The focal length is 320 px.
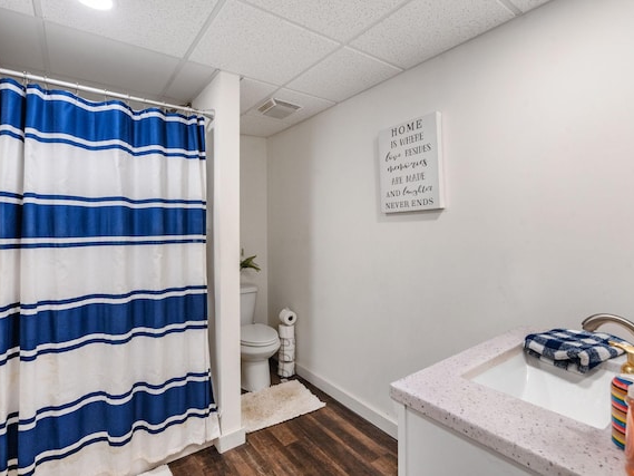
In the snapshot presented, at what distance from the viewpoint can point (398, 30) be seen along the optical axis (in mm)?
1496

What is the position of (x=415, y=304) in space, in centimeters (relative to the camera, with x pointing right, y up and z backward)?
(56, -38, -186)

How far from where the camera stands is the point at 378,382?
2.08 metres

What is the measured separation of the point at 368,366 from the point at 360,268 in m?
0.65

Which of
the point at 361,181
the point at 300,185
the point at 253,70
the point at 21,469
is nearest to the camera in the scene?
the point at 21,469

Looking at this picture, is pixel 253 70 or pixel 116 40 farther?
pixel 253 70

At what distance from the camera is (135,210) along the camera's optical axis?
167 centimetres

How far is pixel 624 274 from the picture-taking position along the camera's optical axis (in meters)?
1.15

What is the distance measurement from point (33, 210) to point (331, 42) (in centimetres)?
156

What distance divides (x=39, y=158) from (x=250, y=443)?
1844 mm

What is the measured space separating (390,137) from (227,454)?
2037 millimetres

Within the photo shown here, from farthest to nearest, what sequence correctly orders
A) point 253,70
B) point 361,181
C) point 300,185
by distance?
1. point 300,185
2. point 361,181
3. point 253,70

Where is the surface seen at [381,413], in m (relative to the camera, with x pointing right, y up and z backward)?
(0.40, -1.10, -2.04)

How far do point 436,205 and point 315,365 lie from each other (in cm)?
162

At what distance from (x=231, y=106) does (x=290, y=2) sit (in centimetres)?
73

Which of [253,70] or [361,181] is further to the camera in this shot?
[361,181]

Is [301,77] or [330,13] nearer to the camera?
[330,13]

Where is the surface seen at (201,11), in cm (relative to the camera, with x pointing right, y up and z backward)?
(-48, 94, -133)

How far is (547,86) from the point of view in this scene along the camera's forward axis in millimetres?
1321

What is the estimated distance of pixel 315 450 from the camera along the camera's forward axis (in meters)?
1.84

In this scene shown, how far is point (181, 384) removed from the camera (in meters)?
1.75

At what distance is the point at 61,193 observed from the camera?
1462 millimetres

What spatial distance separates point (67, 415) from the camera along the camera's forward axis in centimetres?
146
